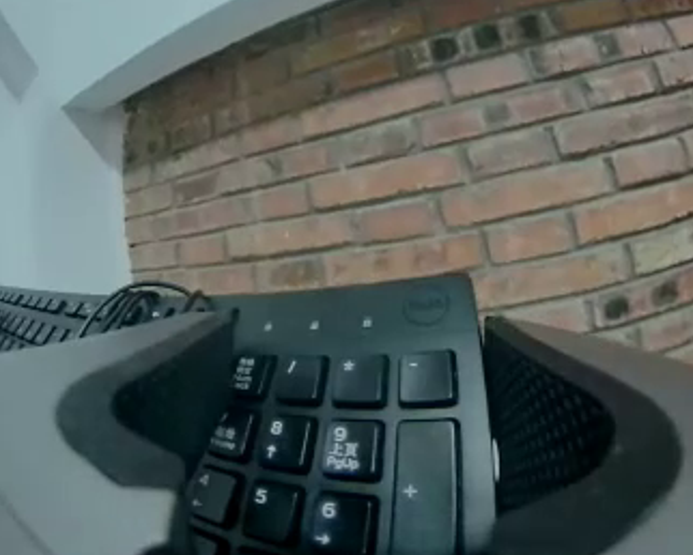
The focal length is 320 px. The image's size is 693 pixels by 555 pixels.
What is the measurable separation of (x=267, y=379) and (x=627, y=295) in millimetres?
461

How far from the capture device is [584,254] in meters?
0.370

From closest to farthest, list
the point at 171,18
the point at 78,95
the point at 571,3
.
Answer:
the point at 571,3
the point at 171,18
the point at 78,95

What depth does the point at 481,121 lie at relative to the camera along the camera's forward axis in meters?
0.379

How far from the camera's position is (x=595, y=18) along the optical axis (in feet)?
0.935

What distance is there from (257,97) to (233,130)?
7.2cm

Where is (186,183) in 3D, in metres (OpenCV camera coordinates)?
(-0.308, -0.162, 0.571)

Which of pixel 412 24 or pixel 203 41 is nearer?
pixel 412 24

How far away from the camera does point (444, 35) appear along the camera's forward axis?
0.364 meters

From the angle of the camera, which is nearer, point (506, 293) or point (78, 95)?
point (506, 293)

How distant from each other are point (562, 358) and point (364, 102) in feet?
1.486

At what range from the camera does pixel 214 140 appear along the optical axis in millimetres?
533

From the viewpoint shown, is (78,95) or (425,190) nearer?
(425,190)

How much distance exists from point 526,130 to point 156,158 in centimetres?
68.1

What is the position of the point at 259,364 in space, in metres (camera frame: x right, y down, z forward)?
(-0.028, 0.029, 0.108)

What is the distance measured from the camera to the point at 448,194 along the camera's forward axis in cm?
41.4

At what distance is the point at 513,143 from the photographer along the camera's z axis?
37.1cm

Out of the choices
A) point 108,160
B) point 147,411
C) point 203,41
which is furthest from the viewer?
point 108,160

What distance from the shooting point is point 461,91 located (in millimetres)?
378

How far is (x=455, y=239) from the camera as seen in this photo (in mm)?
423

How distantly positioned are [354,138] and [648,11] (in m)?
0.493

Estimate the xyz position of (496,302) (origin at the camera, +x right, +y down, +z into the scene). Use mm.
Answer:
(194, 40, 421)

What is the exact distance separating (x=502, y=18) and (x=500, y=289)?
382 mm
